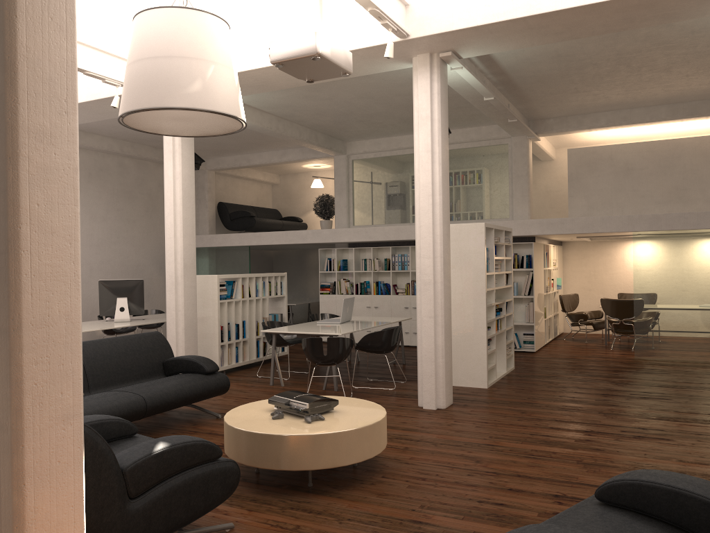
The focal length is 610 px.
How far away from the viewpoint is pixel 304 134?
1449 centimetres

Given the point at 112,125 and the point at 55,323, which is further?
the point at 112,125

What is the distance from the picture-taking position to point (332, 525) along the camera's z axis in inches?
191

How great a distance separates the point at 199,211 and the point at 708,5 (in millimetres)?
14625

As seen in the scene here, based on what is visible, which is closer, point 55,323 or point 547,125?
point 55,323

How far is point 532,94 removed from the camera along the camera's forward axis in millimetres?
12062

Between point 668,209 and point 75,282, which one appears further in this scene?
point 668,209

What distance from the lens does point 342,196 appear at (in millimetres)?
16514

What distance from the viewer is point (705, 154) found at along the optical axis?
13173mm

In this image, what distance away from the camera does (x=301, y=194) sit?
71.2 ft

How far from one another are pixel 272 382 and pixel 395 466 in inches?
185

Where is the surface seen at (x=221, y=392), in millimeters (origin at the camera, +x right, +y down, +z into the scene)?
(-1818, 1715, 8377)

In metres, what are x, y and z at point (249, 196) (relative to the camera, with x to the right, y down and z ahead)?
(-3.60, -2.41, 21.08)

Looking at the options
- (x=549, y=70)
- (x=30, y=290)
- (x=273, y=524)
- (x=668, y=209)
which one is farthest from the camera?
(x=668, y=209)

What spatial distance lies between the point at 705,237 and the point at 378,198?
760 cm

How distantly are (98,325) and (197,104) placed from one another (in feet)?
23.7

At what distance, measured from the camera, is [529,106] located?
42.6 feet

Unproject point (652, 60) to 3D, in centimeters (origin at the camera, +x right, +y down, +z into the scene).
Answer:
(491, -339, 1013)

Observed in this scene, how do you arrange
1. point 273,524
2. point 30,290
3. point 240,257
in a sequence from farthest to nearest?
point 240,257 → point 273,524 → point 30,290

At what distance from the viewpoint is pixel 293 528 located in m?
4.79

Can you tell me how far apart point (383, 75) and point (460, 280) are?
378 centimetres

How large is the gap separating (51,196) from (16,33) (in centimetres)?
79

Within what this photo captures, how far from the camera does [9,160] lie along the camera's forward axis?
9.72 feet
